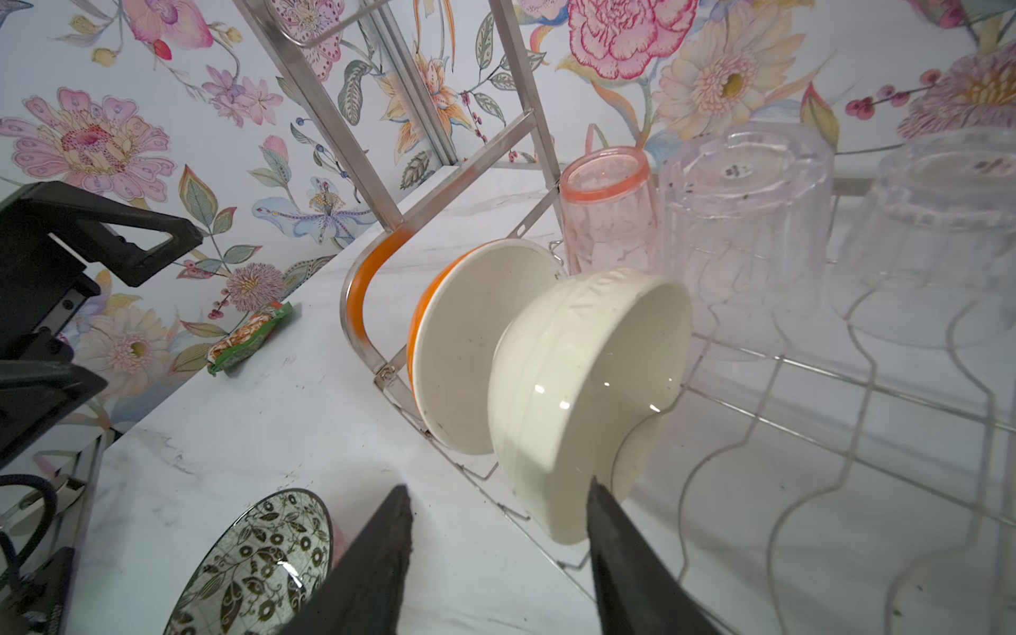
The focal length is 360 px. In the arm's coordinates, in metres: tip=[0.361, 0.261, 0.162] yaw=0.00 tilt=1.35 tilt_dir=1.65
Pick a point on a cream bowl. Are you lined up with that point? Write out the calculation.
Cream bowl: pixel (582, 385)
Going straight down, the gripper lands at: (595, 621)
Offset right in the image ≈ 0.030 m, ignoring height (the point only appears left of the landing spot because of the viewpoint)
Offset up in the image ≈ 0.031 m
Image right, in the arm's axes = (cos(yaw), sin(yaw)) = (cos(0.00), sin(0.00)) = (1.000, 0.000)
Image up, in the arm's axes = (-sin(yaw), cos(yaw)) = (0.000, 1.000)
Move = offset right × image right + offset up × image up = 0.030 × (1.000, 0.000) + 0.031 × (0.000, 1.000) = (0.030, 0.031) m
New position = tip + move = (0.361, 0.261) + (0.030, 0.031) = (0.391, 0.292) m
Distance to move = √(0.030² + 0.031²) = 0.043 m
Lined up (within 0.02 m)? 0.043 ≥ 0.02, so no
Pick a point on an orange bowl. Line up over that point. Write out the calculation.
Orange bowl: pixel (467, 352)
Going straight down, the gripper lands at: (595, 621)
Offset right in the image ≈ -0.026 m
Offset up in the image ≈ 0.088 m
Image right, in the arm's axes = (cos(yaw), sin(yaw)) = (cos(0.00), sin(0.00)) = (1.000, 0.000)
Image up, in the arm's axes = (-sin(yaw), cos(yaw)) = (0.000, 1.000)
Move = offset right × image right + offset up × image up = -0.026 × (1.000, 0.000) + 0.088 × (0.000, 1.000) = (-0.026, 0.088) m
New position = tip + move = (0.361, 0.261) + (-0.026, 0.088) = (0.335, 0.349) m
Distance to move = √((-0.026)² + 0.088²) = 0.092 m
Lined up to begin with (within 0.02 m)? 0.092 ≥ 0.02, so no
